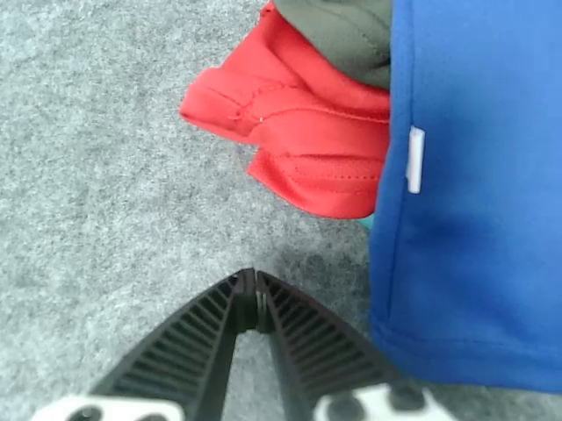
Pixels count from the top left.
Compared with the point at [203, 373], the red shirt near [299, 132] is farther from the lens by 4.5 cm.
